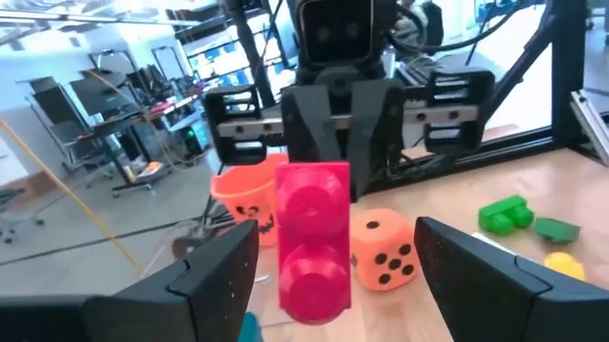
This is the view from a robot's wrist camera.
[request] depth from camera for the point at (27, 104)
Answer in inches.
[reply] 184.7
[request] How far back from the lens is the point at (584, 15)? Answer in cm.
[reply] 47.1
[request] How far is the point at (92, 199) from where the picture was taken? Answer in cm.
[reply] 456.2
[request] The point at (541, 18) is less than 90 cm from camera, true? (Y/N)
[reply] Y
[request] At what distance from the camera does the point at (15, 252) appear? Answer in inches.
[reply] 139.0
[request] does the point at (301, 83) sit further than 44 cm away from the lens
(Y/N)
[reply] N
